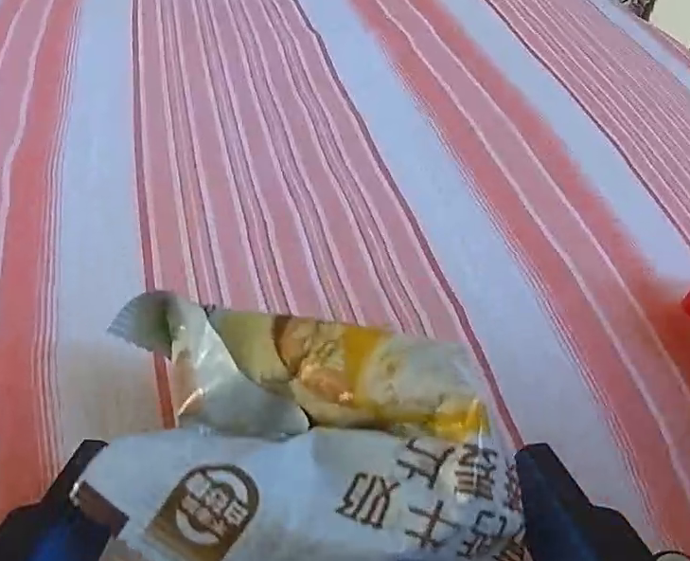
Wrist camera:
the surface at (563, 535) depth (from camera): 85 millimetres.
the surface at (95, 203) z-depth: 160 millimetres.
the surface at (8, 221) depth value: 155 millimetres.
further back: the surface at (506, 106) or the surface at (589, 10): The surface at (589, 10).
